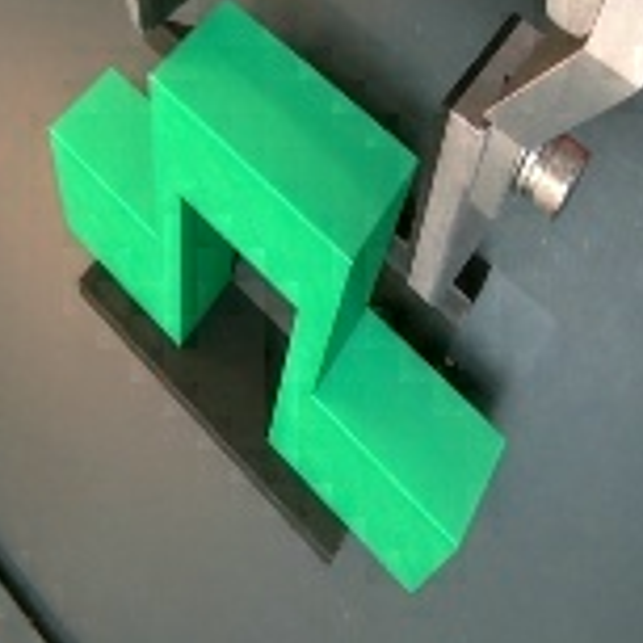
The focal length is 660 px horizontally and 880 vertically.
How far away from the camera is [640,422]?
0.22 m

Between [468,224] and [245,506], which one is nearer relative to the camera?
[468,224]

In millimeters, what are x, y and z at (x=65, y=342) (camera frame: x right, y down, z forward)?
(-119, 8, 296)

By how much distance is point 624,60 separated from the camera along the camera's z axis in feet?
0.31

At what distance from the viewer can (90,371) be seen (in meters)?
0.29

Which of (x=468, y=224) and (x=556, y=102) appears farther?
(x=468, y=224)

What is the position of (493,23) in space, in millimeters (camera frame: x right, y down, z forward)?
(56, -73, 214)

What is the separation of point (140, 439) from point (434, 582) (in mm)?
131

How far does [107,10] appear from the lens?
10.24 inches

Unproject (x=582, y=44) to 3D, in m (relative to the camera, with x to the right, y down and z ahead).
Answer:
(0.038, -0.030, 0.097)

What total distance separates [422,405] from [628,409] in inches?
2.83

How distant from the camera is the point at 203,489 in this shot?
0.28m

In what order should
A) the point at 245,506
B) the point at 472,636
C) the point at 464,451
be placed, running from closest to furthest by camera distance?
the point at 464,451
the point at 472,636
the point at 245,506

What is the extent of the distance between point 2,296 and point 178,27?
0.16 m

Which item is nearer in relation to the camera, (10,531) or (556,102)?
(556,102)

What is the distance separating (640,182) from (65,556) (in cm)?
27.4

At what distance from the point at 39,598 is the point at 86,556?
39 millimetres

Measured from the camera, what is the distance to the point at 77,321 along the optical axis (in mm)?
291

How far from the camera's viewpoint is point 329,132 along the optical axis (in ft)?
0.52

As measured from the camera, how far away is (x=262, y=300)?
25.1 centimetres

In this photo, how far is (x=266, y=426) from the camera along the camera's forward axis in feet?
0.77

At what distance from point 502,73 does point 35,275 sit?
248mm

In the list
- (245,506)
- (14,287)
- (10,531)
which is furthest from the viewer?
(10,531)
